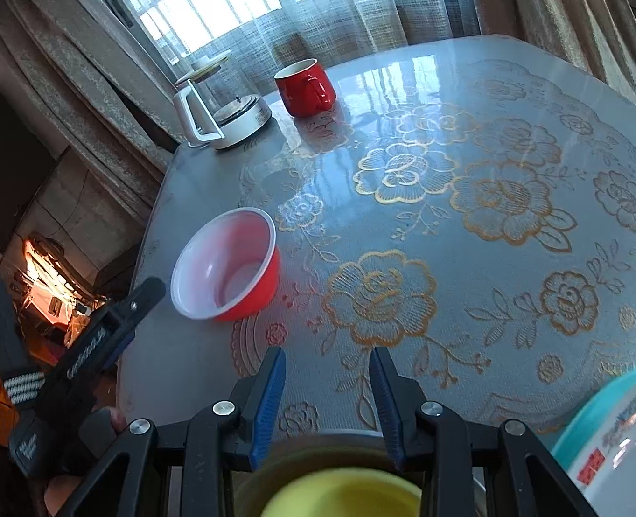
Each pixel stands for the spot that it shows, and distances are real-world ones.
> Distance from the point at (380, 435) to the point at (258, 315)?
16.5 centimeters
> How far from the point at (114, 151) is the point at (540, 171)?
116.3 centimeters
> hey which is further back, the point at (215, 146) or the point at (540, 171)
the point at (215, 146)
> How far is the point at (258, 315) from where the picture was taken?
25.7 centimeters
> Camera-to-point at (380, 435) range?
12.0 centimeters
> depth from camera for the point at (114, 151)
79.3 centimeters
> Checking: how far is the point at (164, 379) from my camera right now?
25.6 centimeters
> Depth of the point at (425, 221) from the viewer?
24.7 centimeters
